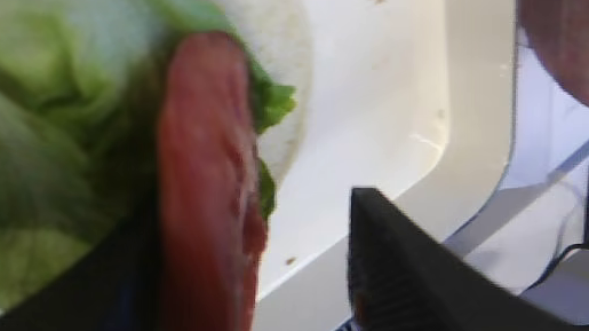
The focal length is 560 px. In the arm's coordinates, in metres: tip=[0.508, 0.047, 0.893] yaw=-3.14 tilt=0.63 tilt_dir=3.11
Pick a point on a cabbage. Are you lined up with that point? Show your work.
Cabbage: at (34, 47)
Spot straight below the gripper: (156, 139)
Error right in the picture: about -0.035 m
Error up in the picture: about 0.040 m
Picture right, in the arm's axes = (cos(yaw), sin(yaw)) = (cos(-3.14), sin(-3.14)) = (-1.000, -0.002)
Picture up, in the arm's axes = (-sin(yaw), cos(yaw)) = (0.002, -1.000)
Move = error right * picture right + error up * picture up = -0.035 * (-1.000, -0.002) + 0.040 * (0.002, -1.000) = (0.035, -0.040) m
Goal = tip + move = (0.508, 0.047) + (0.035, -0.040) = (0.543, 0.007) m
Distance to move = sqrt(0.035^2 + (-0.040)^2) = 0.053 m
Lined up (within 0.02 m)? 0.053 >= 0.02, so no
